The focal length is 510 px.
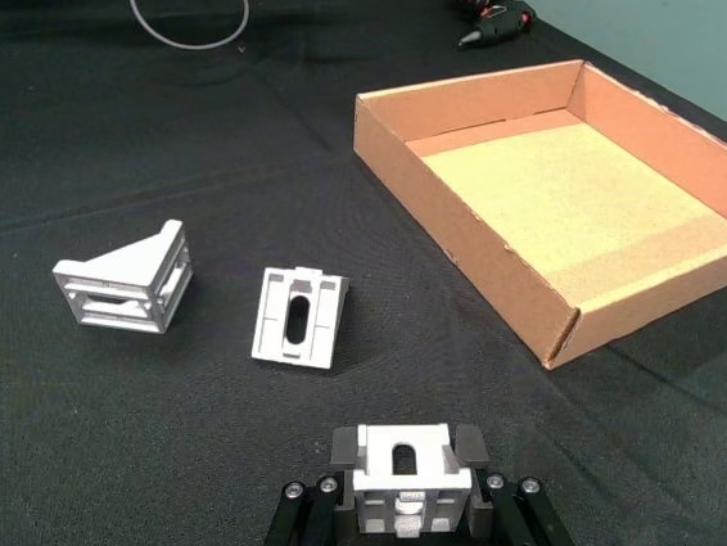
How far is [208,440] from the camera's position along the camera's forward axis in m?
0.195

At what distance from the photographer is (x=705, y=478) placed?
200 mm

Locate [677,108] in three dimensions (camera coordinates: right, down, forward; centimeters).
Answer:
(27.8, -14.6, 44.0)

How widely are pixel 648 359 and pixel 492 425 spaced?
0.092m

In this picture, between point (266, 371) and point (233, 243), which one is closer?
point (266, 371)

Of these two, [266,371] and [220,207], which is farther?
[220,207]

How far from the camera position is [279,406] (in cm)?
20.8

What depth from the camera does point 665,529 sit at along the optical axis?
185mm

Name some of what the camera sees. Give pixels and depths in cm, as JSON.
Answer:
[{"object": "box", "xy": [468, 238], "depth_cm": 25.6}]

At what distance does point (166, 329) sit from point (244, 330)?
35mm

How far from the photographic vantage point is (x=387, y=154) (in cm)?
30.5

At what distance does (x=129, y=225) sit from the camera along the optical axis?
0.277 metres

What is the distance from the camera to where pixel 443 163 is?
0.342 m

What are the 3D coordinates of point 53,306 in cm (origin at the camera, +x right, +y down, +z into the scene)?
(-14.4, 1.6, 23.4)

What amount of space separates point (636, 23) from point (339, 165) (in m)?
0.673

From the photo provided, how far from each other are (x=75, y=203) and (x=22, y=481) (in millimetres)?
161

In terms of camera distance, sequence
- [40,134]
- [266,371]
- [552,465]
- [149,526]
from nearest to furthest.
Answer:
1. [149,526]
2. [552,465]
3. [266,371]
4. [40,134]

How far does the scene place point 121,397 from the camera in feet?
0.673
